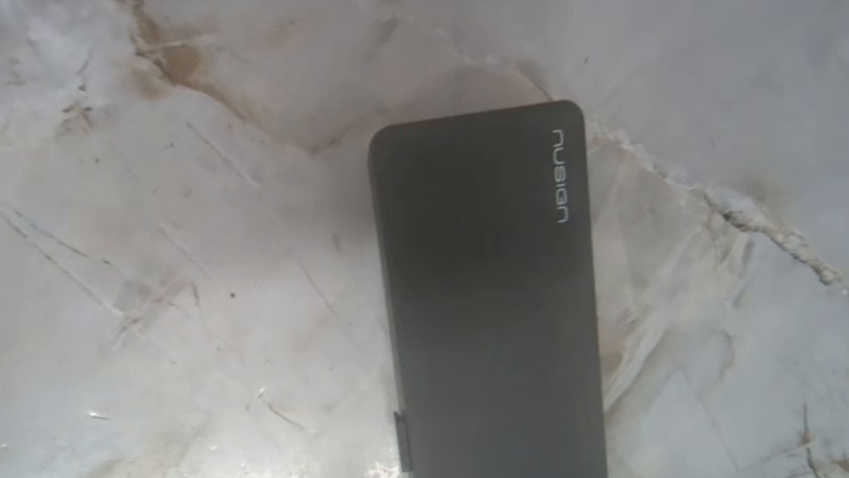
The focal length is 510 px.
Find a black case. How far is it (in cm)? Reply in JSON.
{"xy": [478, 181], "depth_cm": 15.9}
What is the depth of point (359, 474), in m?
0.19
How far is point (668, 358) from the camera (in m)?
0.20
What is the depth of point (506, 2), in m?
0.18
